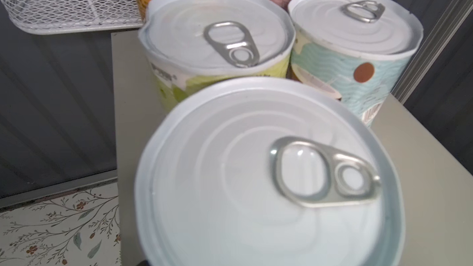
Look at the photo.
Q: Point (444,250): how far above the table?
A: About 0.0 inches
